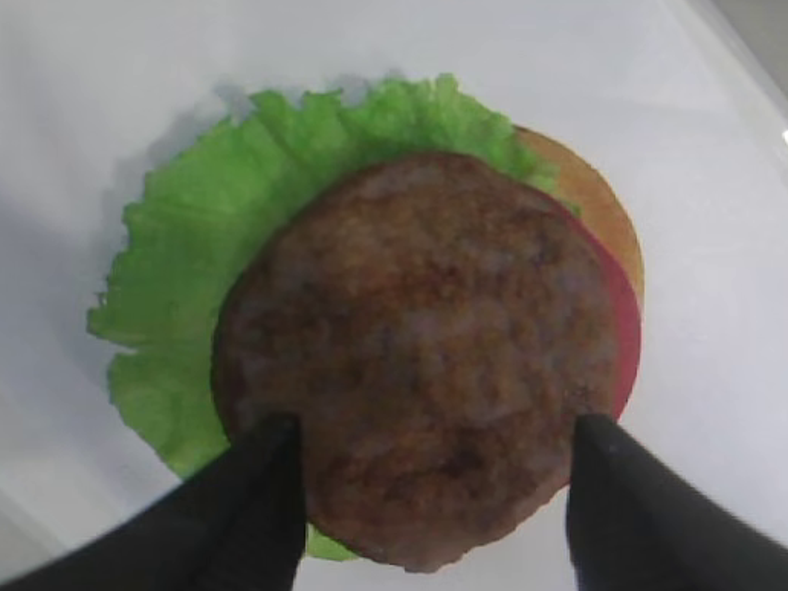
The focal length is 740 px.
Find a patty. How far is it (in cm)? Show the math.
Location: (426, 313)
Edge pixels: (296, 218), (558, 489)
Size in pixels = sqrt((558 - 296)^2 + (489 - 218)^2) = 377 px
Actual size ≈ 8.6 cm
Distance = focal length * actual size / size in pixels = 740 * 8.6 / 377 = 16.9 cm
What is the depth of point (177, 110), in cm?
19.3
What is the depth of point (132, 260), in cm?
17.8
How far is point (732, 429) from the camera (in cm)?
22.4
